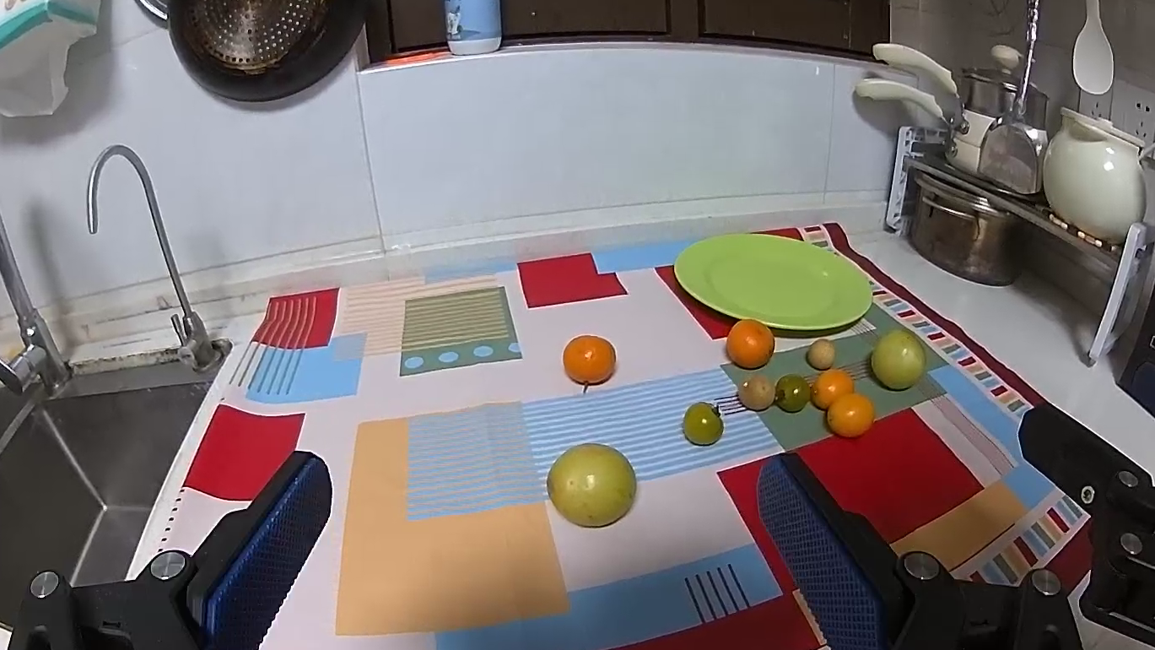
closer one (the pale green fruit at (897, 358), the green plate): pale green fruit
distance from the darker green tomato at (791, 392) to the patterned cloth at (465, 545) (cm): 25.1
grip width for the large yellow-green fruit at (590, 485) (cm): 4.8
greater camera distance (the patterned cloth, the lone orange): lone orange
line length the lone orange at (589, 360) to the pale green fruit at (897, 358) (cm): 25.3
